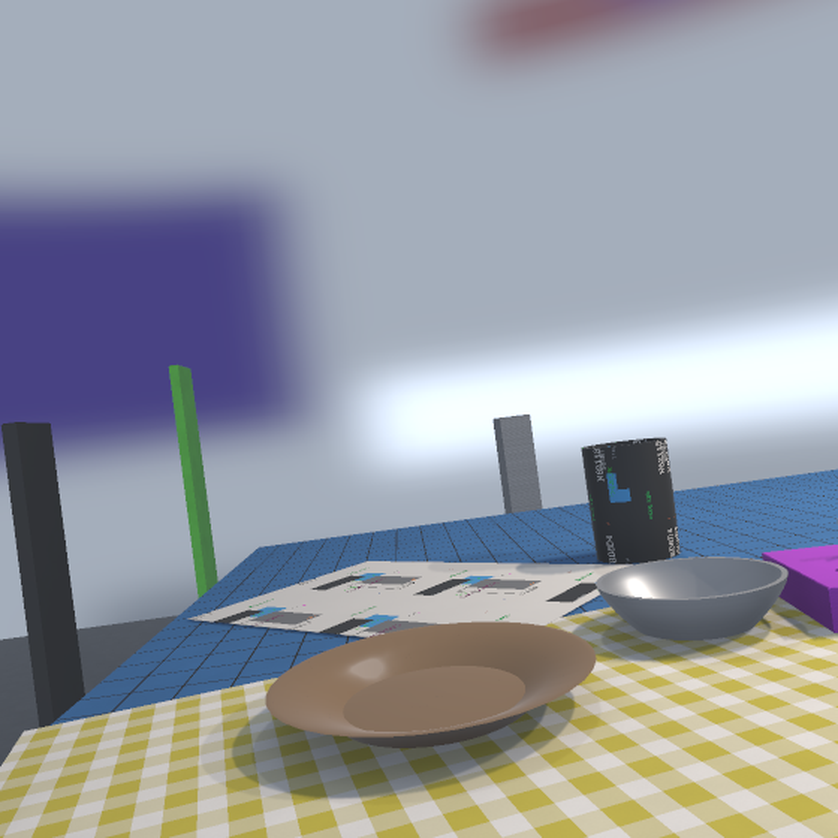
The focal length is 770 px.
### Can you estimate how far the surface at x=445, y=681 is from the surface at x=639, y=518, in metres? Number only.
0.286

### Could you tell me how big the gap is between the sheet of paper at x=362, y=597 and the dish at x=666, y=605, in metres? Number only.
0.039

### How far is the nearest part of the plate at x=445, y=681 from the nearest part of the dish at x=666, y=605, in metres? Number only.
0.039

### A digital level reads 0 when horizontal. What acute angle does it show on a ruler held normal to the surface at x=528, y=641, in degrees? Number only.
69

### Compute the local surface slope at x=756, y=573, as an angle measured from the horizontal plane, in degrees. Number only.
61

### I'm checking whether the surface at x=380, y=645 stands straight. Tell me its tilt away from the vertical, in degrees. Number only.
69

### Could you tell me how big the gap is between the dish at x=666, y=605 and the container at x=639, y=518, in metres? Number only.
0.128

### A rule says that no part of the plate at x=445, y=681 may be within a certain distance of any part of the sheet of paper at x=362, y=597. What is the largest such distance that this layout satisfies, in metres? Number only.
0.017

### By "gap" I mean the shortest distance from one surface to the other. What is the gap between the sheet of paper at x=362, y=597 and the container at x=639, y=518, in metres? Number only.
0.009

